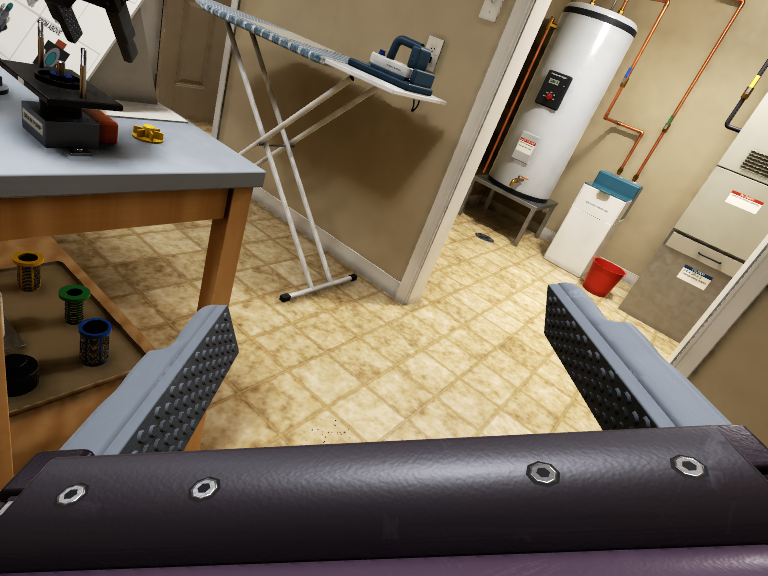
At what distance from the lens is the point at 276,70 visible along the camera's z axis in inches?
89.46

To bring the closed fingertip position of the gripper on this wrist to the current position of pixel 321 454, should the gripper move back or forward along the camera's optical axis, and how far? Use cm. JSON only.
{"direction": "back", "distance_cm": 9.0}

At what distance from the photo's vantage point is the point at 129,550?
61 millimetres

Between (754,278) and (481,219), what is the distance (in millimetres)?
2509

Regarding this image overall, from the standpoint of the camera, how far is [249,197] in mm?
752

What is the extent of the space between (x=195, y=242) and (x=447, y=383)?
3.977 ft

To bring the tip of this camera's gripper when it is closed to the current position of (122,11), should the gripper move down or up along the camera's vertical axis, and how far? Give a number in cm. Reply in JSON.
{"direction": "up", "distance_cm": 32.2}

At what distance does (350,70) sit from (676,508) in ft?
5.191

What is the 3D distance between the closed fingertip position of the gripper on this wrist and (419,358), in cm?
165.3

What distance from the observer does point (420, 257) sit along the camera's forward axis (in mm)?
1995

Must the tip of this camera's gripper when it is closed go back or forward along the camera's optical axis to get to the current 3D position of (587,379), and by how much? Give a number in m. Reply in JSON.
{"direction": "back", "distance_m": 0.037}

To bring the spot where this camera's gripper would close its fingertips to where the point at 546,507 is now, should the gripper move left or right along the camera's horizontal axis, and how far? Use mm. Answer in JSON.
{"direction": "right", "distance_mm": 21}

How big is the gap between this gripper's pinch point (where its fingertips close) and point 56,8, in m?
0.615

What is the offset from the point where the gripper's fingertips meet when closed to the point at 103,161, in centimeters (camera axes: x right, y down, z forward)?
(-35.0, -16.8, 40.6)

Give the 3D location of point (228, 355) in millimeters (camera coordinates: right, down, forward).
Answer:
(-54, 23, 159)

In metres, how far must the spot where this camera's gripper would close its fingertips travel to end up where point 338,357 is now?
1.492

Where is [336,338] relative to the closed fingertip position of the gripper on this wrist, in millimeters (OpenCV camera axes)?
(-180, 179, 1556)

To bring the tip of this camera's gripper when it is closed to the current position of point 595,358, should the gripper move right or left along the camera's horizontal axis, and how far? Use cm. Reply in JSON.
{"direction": "right", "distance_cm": 5.4}

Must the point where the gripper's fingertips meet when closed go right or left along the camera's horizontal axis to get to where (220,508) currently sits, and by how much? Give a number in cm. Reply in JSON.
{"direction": "left", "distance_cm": 2.5}

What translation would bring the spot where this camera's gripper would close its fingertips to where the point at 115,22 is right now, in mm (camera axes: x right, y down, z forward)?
(-306, -312, 356)
